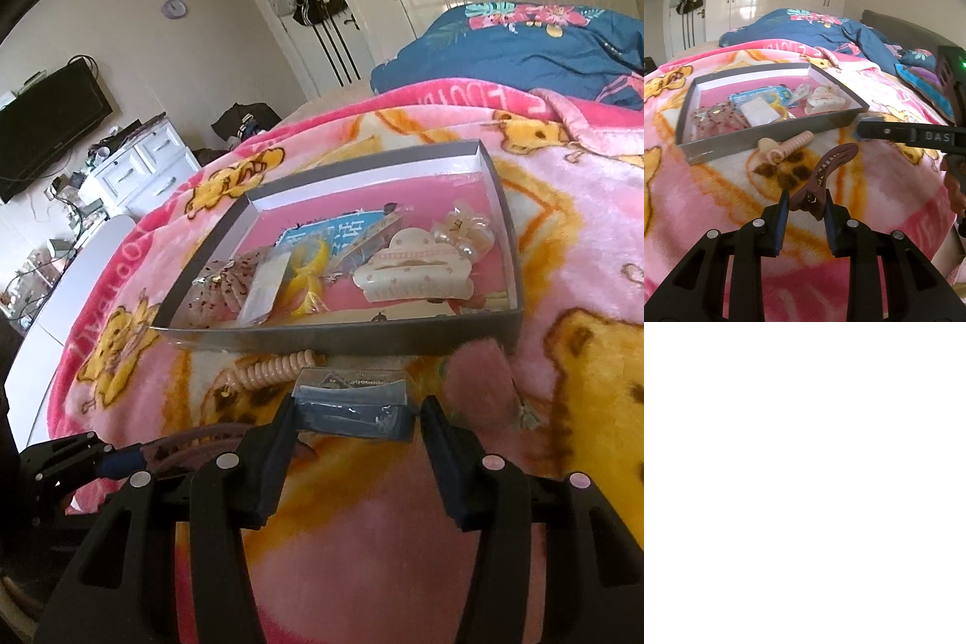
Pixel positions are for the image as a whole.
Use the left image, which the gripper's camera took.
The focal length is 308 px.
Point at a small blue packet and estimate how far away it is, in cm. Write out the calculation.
Pixel: (353, 403)
Edges: (353, 367), (354, 437)
Size in pixels = sqrt((354 - 353)^2 + (437 - 367)^2) = 70 px
Actual size ≈ 2.5 cm
Distance from the camera = focal length * actual size / size in pixels = 308 * 2.5 / 70 = 11.0 cm
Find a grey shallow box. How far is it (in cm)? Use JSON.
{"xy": [343, 341], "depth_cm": 17.8}
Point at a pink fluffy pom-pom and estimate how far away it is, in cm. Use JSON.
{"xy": [480, 385], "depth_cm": 13.2}
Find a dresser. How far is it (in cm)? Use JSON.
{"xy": [138, 164], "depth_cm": 100.1}
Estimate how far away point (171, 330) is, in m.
0.226
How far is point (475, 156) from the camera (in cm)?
26.7
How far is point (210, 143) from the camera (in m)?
1.711
